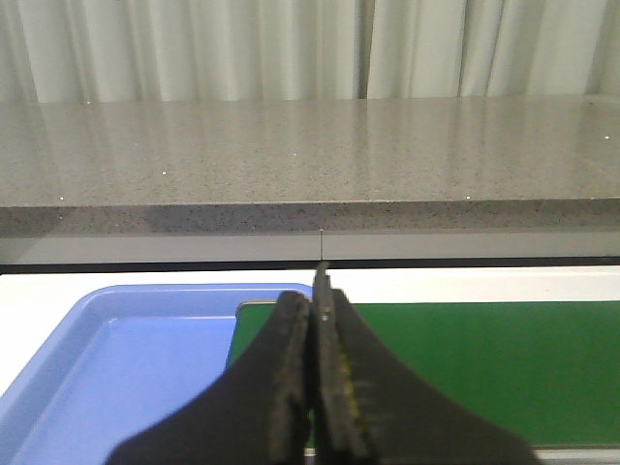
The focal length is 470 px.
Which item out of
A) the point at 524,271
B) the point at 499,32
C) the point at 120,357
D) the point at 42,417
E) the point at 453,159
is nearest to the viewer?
the point at 42,417

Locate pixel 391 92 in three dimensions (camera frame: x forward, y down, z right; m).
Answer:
(1.196, -0.298, 0.204)

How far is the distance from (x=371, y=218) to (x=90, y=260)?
36.5 centimetres

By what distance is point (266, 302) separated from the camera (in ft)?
1.403

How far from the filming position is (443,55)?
3.751ft

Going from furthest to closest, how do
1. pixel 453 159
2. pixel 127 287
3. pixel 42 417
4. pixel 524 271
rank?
pixel 453 159 → pixel 524 271 → pixel 127 287 → pixel 42 417

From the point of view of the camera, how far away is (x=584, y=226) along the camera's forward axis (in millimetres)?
589

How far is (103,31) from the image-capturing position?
109.1cm

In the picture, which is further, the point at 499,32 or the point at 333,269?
the point at 499,32

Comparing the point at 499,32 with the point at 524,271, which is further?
the point at 499,32

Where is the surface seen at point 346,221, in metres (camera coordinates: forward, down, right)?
(0.594, 0.013, 0.044)

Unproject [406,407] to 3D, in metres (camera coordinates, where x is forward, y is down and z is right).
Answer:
(0.068, 0.028, 0.014)

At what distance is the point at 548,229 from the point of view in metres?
0.593

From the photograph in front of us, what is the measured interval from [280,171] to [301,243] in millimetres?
131

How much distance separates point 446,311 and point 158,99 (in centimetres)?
99.3

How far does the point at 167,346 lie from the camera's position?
0.482 metres

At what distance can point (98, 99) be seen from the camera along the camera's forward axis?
1.149m

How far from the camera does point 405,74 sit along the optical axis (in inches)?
46.28

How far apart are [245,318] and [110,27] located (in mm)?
946

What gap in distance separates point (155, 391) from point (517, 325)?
0.318 metres

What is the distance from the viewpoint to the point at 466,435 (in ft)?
0.202

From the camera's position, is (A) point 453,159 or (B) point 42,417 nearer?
(B) point 42,417

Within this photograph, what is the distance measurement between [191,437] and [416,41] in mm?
1185
